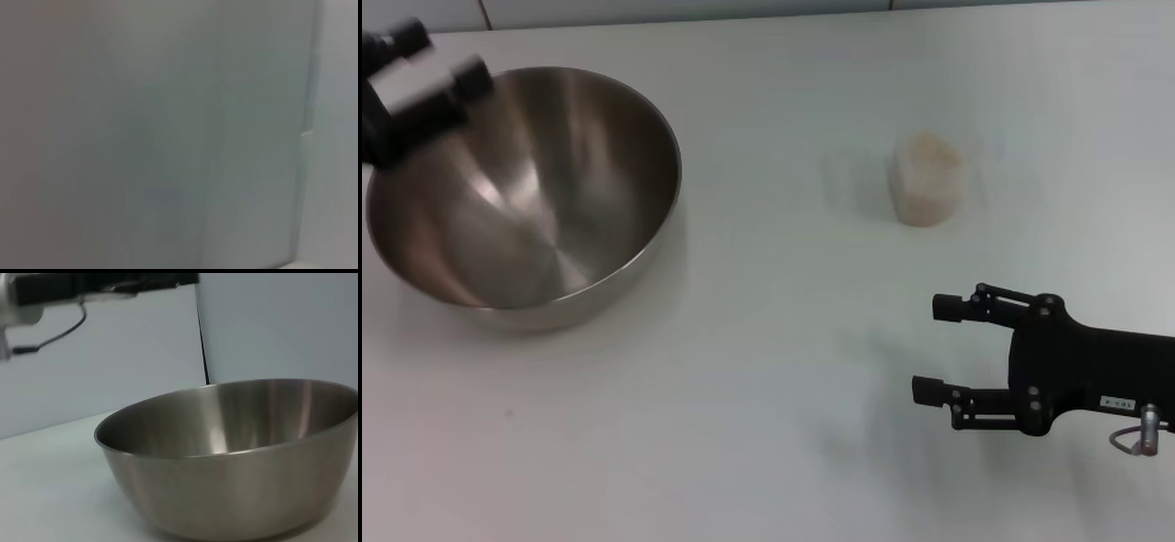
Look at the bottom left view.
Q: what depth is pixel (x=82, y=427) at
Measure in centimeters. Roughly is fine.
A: 89 cm
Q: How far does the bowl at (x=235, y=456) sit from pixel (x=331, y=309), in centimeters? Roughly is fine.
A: 38 cm
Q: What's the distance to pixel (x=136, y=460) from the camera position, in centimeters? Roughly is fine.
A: 42 cm
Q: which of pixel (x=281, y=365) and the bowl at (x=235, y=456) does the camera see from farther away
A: pixel (x=281, y=365)
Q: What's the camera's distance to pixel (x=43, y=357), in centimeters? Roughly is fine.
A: 87 cm
